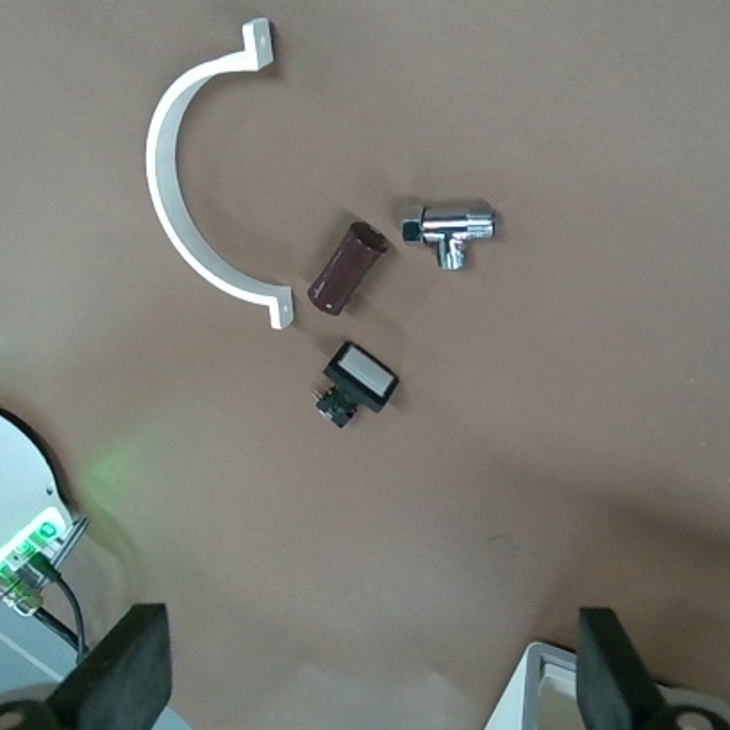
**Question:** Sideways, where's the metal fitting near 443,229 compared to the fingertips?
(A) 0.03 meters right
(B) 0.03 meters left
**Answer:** (A)

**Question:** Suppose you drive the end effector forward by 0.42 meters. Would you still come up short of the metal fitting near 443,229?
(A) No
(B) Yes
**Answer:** (A)

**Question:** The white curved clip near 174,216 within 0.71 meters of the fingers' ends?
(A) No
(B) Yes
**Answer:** (B)

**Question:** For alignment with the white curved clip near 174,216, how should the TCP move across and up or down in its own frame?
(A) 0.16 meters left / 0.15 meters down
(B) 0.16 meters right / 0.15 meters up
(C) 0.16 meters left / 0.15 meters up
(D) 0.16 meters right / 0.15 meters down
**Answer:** (C)

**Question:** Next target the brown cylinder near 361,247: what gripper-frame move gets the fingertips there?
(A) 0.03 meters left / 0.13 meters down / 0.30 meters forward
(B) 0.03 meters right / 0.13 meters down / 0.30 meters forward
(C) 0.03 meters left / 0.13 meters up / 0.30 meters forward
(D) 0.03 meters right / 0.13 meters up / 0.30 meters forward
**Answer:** (C)

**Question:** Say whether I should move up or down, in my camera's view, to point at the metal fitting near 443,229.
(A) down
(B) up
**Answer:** (B)

